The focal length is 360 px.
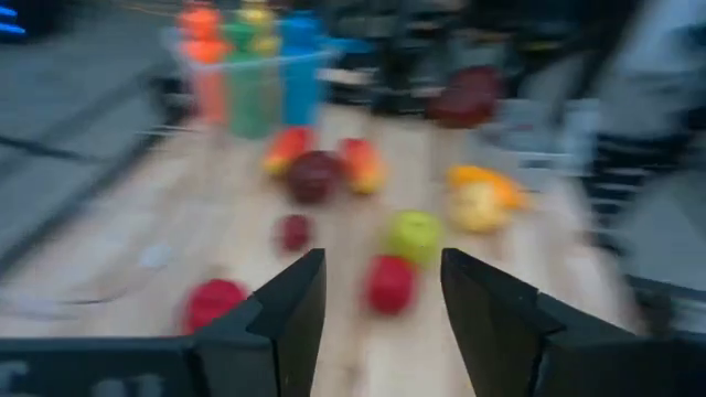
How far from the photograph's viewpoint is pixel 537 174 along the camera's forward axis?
612mm

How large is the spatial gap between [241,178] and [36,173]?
1841mm

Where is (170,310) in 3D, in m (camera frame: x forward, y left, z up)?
(0.387, 0.201, -0.118)

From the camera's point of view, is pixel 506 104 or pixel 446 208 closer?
pixel 446 208

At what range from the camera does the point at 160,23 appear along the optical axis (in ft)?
12.699

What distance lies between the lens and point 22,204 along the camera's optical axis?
1.596 m

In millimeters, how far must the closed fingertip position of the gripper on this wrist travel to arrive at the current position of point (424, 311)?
343

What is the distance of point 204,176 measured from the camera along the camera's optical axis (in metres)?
0.563

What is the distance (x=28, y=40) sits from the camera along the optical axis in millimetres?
3194

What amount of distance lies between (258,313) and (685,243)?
2.604 m

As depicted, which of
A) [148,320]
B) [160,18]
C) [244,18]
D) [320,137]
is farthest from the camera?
[160,18]

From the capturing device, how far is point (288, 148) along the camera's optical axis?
0.568 m

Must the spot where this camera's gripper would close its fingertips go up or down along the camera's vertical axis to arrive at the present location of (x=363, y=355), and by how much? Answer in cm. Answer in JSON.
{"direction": "down", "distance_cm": 14.3}

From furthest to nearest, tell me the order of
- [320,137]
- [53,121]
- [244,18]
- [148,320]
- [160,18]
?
1. [160,18]
2. [53,121]
3. [320,137]
4. [244,18]
5. [148,320]

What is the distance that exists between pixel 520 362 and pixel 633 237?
2343 millimetres

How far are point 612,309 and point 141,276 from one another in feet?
1.940

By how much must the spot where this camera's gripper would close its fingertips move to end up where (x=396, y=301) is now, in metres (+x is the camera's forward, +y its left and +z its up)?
(0.271, -0.034, -0.087)

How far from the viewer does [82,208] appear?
18.65 inches

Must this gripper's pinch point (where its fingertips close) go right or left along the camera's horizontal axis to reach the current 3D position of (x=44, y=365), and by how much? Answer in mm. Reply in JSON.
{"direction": "left", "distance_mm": 41}

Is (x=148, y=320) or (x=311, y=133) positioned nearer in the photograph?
(x=148, y=320)

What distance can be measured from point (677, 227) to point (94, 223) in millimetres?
2687

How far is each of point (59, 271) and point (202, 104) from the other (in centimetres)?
35.1

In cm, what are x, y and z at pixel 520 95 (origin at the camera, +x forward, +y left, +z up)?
(78.1, -36.2, 23.4)

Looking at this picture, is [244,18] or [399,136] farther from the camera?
[399,136]

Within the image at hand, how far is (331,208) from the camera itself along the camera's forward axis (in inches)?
21.45

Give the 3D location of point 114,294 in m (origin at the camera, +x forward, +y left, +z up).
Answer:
(0.392, 0.267, -0.103)

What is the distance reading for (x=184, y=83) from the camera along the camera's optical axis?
711 millimetres
